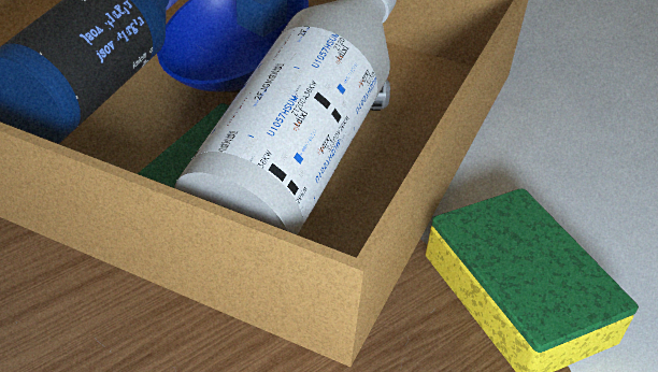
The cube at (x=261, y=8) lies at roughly 53.3 centimeters from the camera.
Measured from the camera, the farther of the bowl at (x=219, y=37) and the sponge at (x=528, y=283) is the bowl.
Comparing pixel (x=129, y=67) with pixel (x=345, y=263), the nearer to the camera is pixel (x=345, y=263).
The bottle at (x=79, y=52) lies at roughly 46.4 centimeters from the camera.
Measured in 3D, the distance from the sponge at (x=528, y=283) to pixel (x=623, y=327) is 5.3 centimeters.
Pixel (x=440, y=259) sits 45.0 centimeters from the camera.
